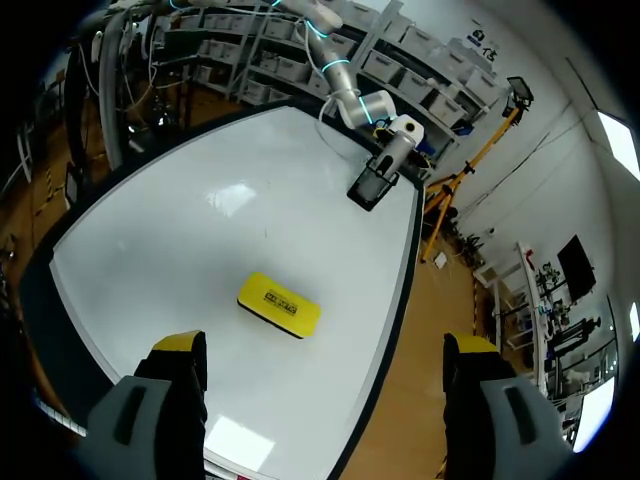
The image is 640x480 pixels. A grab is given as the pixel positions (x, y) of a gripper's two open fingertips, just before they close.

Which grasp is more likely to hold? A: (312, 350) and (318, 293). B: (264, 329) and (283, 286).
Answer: B

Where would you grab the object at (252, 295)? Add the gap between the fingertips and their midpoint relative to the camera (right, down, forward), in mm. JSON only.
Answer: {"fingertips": [[284, 345], [292, 287]], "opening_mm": 88, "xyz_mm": [-51, 98, 279]}

